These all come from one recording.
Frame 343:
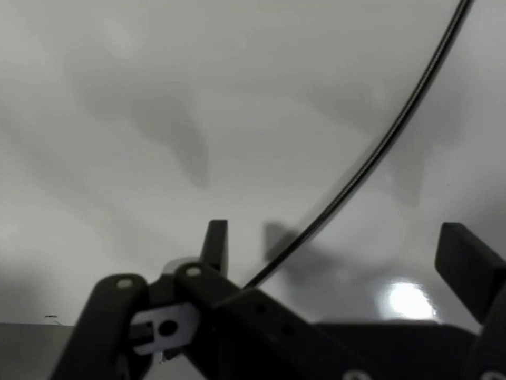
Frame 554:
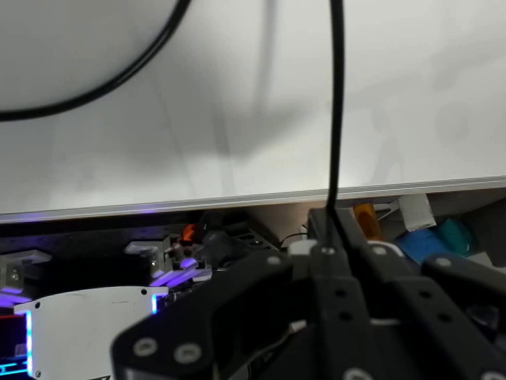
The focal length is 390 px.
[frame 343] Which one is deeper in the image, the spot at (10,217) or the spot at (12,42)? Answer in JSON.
{"value": "spot at (10,217)"}
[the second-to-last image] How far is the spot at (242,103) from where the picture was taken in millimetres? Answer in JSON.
{"value_mm": 173}
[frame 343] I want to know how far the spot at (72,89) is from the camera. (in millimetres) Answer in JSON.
{"value_mm": 178}
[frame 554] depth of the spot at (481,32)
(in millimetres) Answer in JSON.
{"value_mm": 179}
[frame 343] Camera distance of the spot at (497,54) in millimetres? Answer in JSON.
{"value_mm": 157}
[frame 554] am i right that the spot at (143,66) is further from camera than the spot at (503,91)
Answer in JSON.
{"value": false}
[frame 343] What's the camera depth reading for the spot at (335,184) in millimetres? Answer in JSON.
{"value_mm": 182}
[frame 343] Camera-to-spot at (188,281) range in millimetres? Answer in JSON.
{"value_mm": 110}
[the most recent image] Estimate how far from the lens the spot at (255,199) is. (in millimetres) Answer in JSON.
{"value_mm": 328}
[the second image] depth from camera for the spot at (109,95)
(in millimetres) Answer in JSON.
{"value_mm": 174}
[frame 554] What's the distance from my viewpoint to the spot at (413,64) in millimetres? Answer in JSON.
{"value_mm": 192}
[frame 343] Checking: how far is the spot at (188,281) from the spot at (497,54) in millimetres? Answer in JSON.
{"value_mm": 153}
